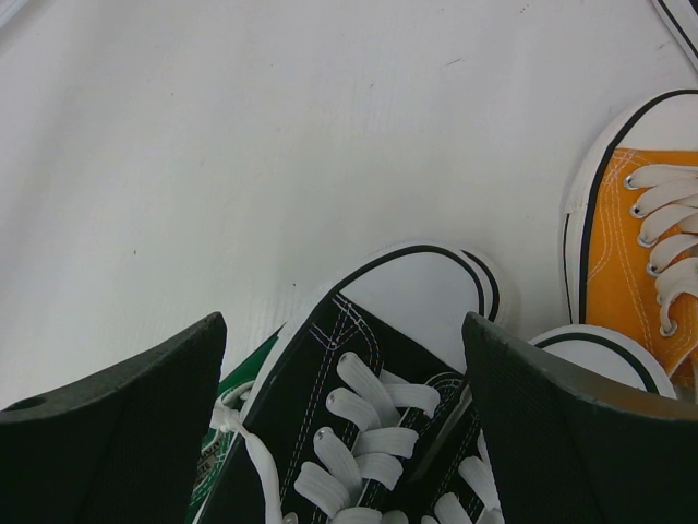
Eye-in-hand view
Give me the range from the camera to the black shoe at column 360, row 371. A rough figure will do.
0.18m

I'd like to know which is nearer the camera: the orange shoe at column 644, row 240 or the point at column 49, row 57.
The orange shoe at column 644, row 240

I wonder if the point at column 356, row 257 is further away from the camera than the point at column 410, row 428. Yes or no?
Yes

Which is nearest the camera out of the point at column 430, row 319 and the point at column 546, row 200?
The point at column 430, row 319

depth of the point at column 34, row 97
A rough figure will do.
0.39m

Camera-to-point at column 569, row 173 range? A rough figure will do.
0.28m

